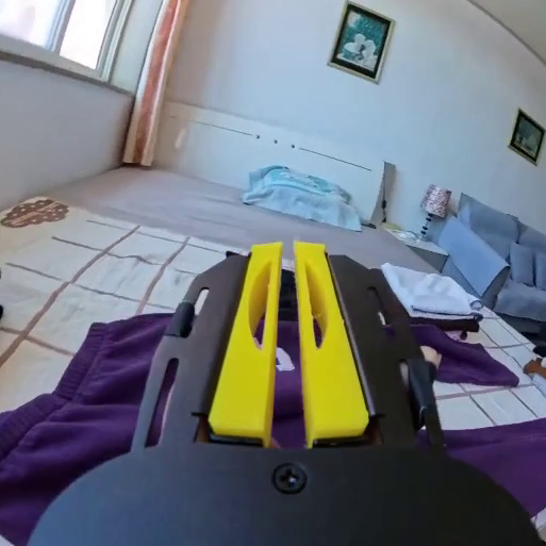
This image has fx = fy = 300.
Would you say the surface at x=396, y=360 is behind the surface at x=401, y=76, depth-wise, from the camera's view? nope
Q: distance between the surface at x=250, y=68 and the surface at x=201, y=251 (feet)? roughly 5.3 feet
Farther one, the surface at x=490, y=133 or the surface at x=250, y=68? the surface at x=490, y=133
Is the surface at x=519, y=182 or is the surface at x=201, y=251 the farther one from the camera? the surface at x=519, y=182
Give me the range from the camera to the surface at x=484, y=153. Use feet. roughly 7.0 feet
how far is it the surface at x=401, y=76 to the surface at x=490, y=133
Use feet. roughly 3.4 feet
